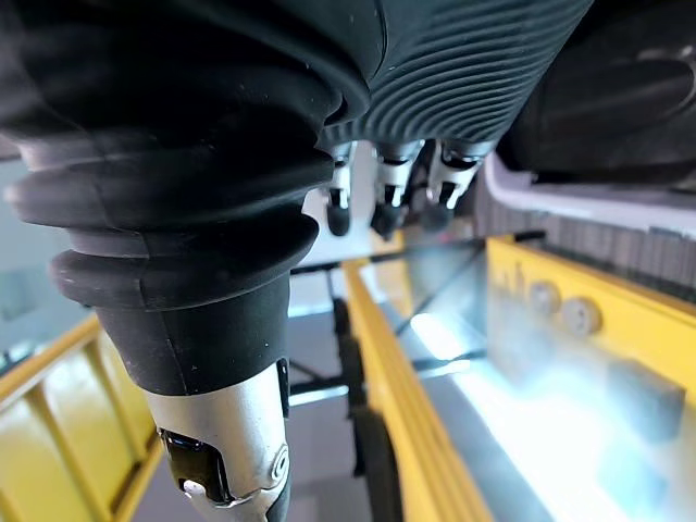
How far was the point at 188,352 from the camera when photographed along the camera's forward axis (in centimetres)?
7.1

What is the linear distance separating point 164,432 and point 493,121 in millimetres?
128

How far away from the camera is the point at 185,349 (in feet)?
0.232

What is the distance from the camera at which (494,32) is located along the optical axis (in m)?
0.068

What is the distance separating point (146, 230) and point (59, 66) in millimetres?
24

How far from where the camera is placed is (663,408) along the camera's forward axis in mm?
507

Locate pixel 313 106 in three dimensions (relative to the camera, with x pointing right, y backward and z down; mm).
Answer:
(-5, -61, -31)

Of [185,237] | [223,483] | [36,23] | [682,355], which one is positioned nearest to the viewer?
[36,23]

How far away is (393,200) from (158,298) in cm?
15.0

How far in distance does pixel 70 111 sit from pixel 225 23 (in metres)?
0.024

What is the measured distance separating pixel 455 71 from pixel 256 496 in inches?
4.86

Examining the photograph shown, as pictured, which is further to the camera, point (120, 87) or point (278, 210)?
point (278, 210)

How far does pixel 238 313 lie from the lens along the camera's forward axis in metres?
0.071

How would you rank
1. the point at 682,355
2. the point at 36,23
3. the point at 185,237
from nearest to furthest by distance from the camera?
the point at 36,23 → the point at 185,237 → the point at 682,355

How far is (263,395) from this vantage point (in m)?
0.086

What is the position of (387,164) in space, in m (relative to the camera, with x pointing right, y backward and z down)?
(0.024, -0.164, -0.055)

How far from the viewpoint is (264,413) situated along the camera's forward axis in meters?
0.089

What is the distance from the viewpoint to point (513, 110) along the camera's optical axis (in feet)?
0.320

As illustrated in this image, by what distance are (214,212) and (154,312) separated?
0.087ft

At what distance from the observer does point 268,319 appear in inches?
3.07

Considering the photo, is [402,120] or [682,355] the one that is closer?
[402,120]

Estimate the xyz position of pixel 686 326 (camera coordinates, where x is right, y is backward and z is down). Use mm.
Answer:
(507, -470, 76)
